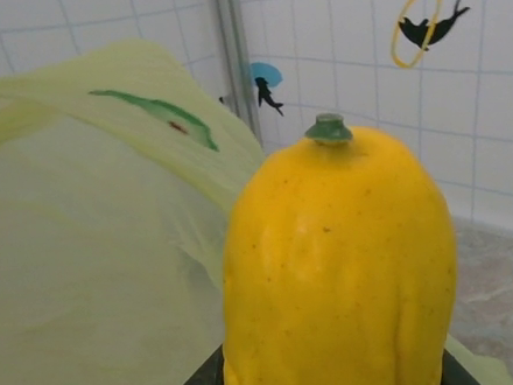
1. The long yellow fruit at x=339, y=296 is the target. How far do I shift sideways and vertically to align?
0.1 cm right / 3.2 cm up.
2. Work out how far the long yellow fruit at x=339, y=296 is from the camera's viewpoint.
6.3 cm.
